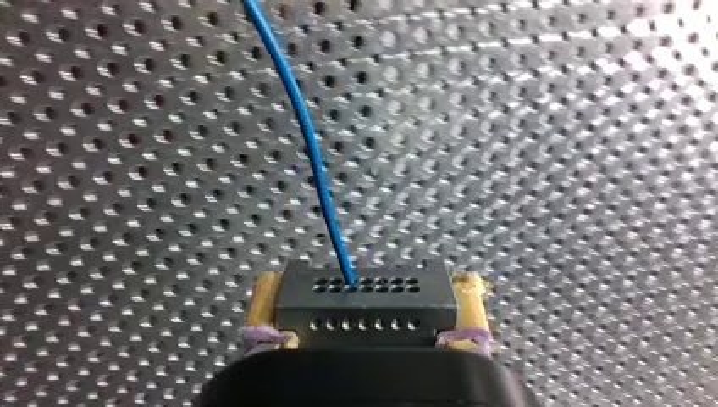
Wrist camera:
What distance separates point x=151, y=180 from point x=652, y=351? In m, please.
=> About 0.402m.
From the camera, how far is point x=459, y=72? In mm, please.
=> Around 317mm.
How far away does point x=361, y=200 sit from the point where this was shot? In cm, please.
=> Close to 33.5cm.
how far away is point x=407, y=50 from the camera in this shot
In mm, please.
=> Around 307mm.
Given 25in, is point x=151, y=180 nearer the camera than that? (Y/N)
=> Y
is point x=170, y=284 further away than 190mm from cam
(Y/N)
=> Y
